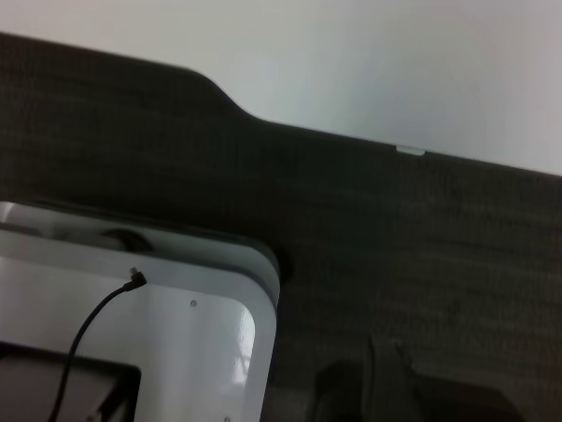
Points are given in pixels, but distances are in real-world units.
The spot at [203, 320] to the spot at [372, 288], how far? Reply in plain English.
Measured in 3D, the distance from the spot at [203, 320] to the spot at [372, 288] is 79.2 centimeters.
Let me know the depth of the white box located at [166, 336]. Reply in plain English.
The camera sees the white box located at [166, 336] at a depth of 53.2 centimeters.
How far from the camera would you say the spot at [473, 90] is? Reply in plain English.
Measured from the camera, the spot at [473, 90] is 38.9 centimeters away.
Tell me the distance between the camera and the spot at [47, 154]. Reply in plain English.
Looking through the camera, the spot at [47, 154] is about 125.3 centimeters away.
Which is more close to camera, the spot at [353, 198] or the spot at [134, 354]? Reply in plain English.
When the spot at [353, 198] and the spot at [134, 354] are compared by distance to the camera, the closer is the spot at [134, 354].
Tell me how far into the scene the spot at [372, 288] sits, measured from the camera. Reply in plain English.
The z-distance from the camera to the spot at [372, 288] is 126.7 centimeters.
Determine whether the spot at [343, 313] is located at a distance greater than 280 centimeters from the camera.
No
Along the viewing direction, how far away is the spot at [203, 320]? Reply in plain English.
The camera is separated from the spot at [203, 320] by 52.8 centimeters.
